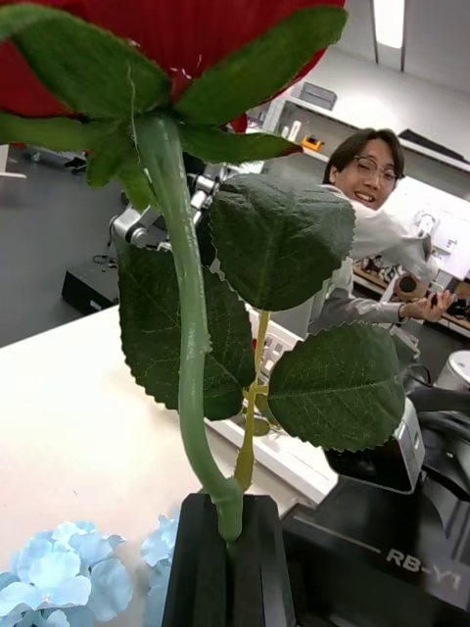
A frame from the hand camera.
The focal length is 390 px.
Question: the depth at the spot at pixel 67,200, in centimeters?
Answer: Its depth is about 398.2 cm.

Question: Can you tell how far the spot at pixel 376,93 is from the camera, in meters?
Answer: Somewhere near 4.852 m.

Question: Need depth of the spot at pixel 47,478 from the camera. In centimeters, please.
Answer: Looks like 43.2 cm.

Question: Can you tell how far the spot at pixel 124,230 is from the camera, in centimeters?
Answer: Looks like 195.1 cm.

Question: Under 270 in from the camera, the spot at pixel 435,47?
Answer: Yes.

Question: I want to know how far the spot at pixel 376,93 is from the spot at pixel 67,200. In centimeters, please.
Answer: About 401.0 cm, straight-line.

